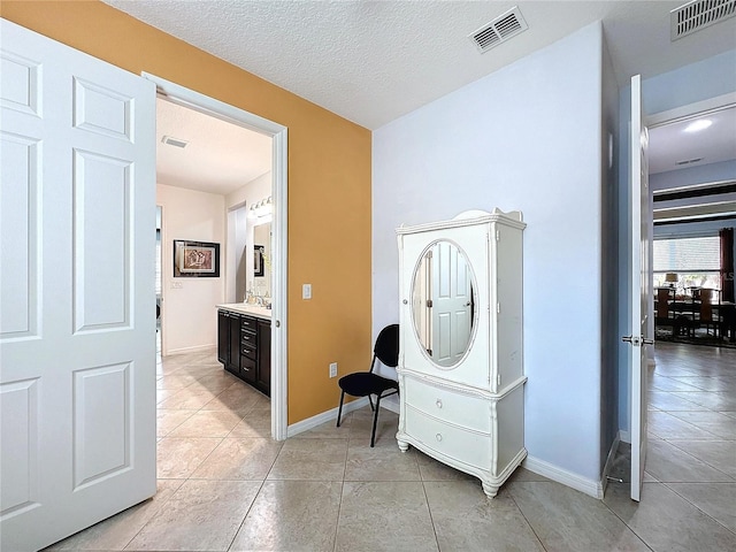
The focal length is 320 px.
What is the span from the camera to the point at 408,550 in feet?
4.69

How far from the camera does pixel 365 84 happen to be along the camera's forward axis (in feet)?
7.82

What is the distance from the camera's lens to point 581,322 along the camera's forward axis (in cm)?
185

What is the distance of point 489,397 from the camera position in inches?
69.5

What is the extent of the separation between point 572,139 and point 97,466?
118 inches

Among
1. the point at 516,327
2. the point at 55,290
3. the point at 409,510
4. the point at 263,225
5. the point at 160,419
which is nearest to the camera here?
the point at 55,290

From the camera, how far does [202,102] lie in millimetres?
1996

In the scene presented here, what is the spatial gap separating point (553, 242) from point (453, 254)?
1.97 feet

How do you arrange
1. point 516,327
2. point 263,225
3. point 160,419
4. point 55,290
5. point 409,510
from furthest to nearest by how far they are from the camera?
point 263,225 > point 160,419 > point 516,327 > point 409,510 > point 55,290

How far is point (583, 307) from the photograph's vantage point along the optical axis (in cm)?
184

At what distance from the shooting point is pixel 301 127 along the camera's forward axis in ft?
8.38

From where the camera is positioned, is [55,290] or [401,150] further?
[401,150]

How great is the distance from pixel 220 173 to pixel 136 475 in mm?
3712

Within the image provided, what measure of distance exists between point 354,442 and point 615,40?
10.1ft

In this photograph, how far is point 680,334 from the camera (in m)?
6.59

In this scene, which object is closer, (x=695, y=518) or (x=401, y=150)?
(x=695, y=518)

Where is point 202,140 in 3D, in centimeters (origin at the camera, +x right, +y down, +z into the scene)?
(-171, -140, 336)

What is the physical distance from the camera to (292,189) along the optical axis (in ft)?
8.14

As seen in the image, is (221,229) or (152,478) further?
(221,229)

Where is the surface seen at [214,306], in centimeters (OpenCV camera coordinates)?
(-257, 51, 542)

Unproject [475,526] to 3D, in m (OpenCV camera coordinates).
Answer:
(0.52, 1.21, 1.57)

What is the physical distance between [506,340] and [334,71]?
2.09 meters

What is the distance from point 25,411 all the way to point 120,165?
45.4 inches
